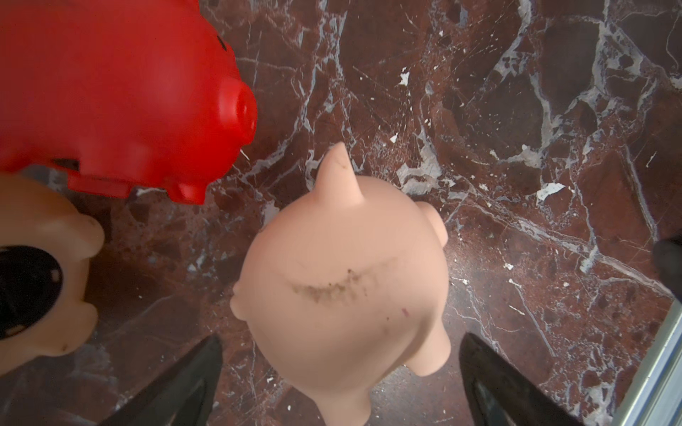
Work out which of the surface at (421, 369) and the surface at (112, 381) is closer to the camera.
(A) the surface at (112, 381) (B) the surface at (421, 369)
B
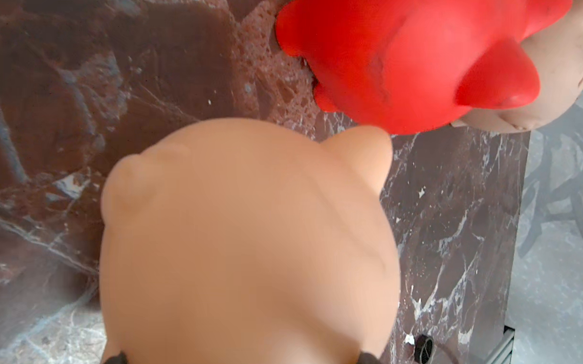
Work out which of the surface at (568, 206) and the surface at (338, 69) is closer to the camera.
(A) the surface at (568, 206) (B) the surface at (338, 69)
B
